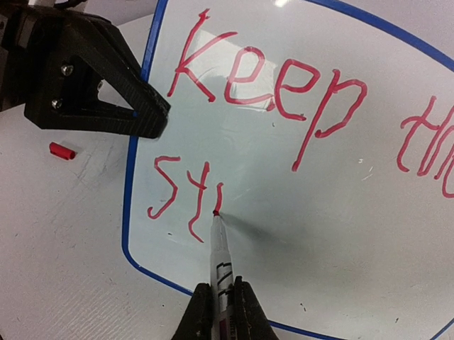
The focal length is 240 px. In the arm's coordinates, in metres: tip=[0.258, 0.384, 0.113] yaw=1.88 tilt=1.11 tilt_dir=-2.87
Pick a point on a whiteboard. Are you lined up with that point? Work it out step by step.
Whiteboard: at (340, 213)
Spot straight below the gripper: (226, 294)
Offset right in the image ≈ 0.065 m
Offset up in the image ≈ 0.041 m
Image right, in the arm's axes = (cos(yaw), sin(yaw)) = (cos(1.88), sin(1.88)) = (-0.304, 0.953)
Image up, in the arm's axes = (-sin(yaw), cos(yaw)) = (-0.953, -0.304)
Move = offset right * image right + offset up * image up = 0.065 * (-0.304, 0.953) + 0.041 * (-0.953, -0.304) = (-0.059, 0.049) m
Goal = tip + move = (0.258, 0.384) + (-0.059, 0.049) = (0.199, 0.433) m
Distance to move = sqrt((-0.059)^2 + 0.049^2) = 0.077 m
Lined up (within 0.02 m)? 0.077 >= 0.02, so no
